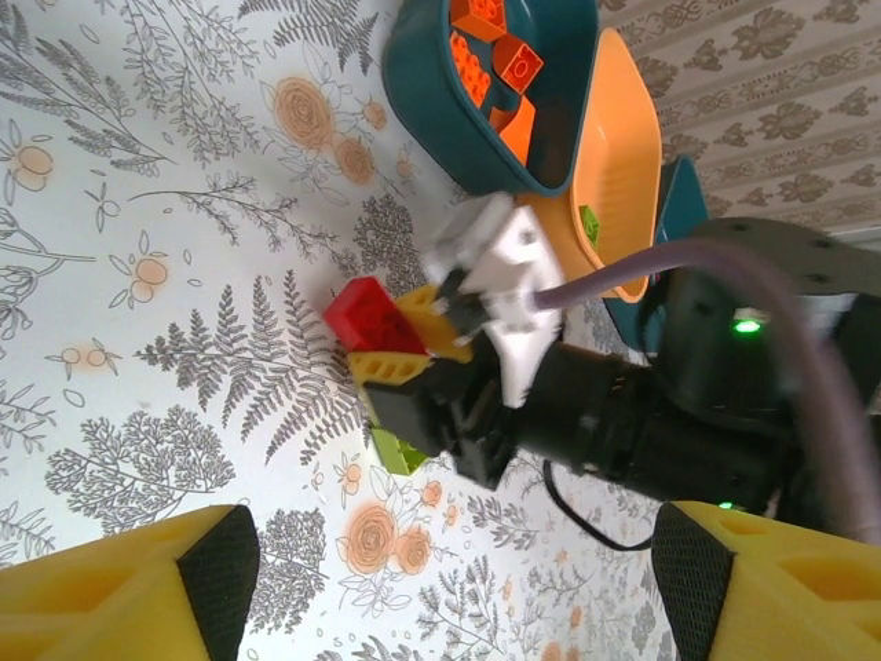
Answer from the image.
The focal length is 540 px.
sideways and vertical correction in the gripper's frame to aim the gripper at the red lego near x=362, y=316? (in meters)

Left: 0.046 m / down: 0.046 m.

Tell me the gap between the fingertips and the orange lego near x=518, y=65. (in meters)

0.436 m.

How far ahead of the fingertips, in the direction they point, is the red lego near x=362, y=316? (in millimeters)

191 mm.

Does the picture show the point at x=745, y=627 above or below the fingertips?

Below.

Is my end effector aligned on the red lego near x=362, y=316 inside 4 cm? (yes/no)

No.

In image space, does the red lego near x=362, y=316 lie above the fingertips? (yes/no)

Yes.

